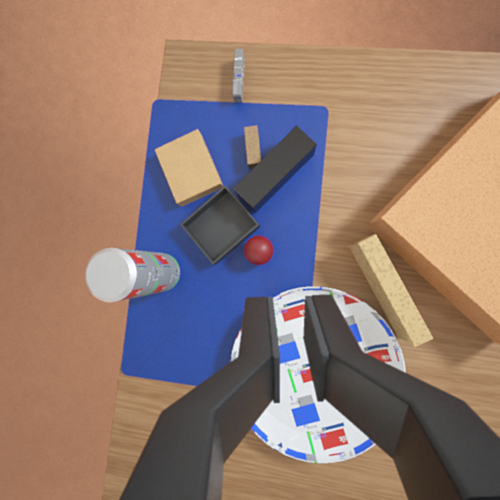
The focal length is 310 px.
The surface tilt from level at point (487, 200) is 0 deg.
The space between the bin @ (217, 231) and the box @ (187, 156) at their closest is 0.006 m.
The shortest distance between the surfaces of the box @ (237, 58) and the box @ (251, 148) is 0.045 m.
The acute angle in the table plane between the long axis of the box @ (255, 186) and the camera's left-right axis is 44 deg.
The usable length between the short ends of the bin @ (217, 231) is 0.075 m.
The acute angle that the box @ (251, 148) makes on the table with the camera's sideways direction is 85 deg.
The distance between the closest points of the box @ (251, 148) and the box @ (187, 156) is 0.042 m.
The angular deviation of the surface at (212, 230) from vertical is 90 deg.
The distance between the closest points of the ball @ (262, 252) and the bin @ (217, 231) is 0.006 m.
